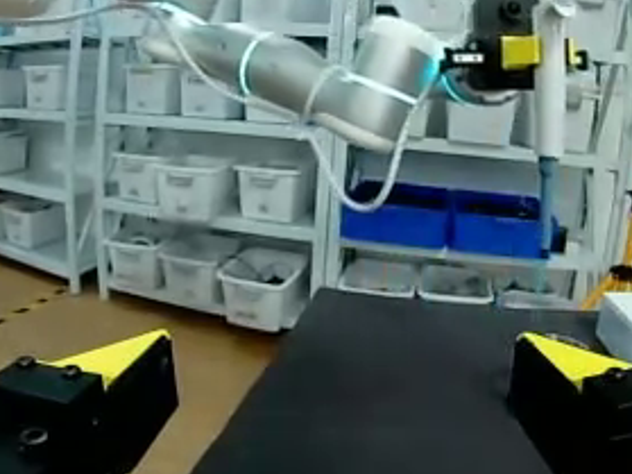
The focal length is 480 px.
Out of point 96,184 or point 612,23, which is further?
point 96,184

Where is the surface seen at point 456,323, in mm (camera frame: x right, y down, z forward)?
(203, 130, 674)

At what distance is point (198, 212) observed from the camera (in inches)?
78.05

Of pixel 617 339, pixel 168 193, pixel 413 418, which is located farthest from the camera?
pixel 168 193

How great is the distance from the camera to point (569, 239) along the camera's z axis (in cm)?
209.3

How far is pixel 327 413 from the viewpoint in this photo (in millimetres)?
458

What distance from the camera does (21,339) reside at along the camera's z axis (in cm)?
181.1

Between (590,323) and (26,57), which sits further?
(26,57)

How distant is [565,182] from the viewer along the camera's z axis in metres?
2.11

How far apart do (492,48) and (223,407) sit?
5.010 ft

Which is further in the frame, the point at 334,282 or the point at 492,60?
the point at 334,282

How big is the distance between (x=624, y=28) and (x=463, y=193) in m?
1.09

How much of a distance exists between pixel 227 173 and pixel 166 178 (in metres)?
0.28

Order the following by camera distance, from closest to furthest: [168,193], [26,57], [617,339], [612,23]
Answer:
[617,339] → [612,23] → [168,193] → [26,57]

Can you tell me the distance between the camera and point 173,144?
8.349ft

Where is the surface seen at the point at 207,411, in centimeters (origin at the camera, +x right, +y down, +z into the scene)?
(-38.3, 61.9, 157.6)

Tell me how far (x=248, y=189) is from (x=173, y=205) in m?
0.33

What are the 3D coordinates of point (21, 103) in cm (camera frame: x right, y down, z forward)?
(-188.2, -77.0, 252.3)

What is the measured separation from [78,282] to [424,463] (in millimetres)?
2418

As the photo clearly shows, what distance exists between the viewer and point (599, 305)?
5.824ft

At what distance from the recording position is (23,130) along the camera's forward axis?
9.207ft

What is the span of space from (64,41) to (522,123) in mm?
2500

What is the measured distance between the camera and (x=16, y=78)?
7.987 feet
